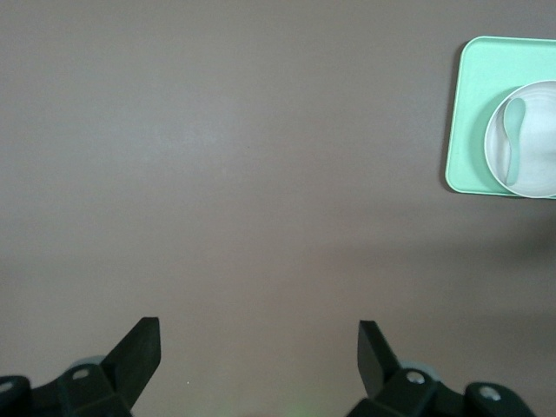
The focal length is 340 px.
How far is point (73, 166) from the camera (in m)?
0.621
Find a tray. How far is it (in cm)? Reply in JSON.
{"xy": [466, 113], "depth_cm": 59.2}
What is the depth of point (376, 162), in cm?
60.8
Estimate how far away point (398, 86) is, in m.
0.590
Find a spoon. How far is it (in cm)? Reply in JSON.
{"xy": [514, 130], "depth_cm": 58.1}
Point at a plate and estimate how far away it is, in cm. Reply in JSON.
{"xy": [539, 130], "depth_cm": 58.3}
